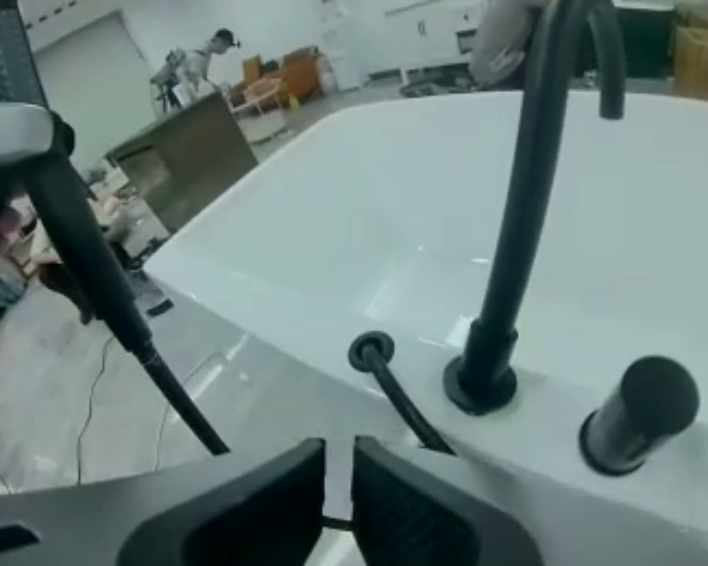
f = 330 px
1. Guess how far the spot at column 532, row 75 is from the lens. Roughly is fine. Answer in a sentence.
As far as I can tell, the spot at column 532, row 75 is 145 millimetres from the camera.
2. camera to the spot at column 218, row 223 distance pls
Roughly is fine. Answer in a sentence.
The picture puts the spot at column 218, row 223 at a depth of 719 millimetres.
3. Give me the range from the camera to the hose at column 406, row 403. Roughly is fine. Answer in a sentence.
The depth of the hose at column 406, row 403 is 239 millimetres.
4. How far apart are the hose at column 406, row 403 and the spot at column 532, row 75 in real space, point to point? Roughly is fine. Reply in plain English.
Straight-line distance, the hose at column 406, row 403 to the spot at column 532, row 75: 227 millimetres.
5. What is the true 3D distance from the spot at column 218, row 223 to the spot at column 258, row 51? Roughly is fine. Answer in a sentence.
The segment joining the spot at column 218, row 223 and the spot at column 258, row 51 has a length of 4914 millimetres.
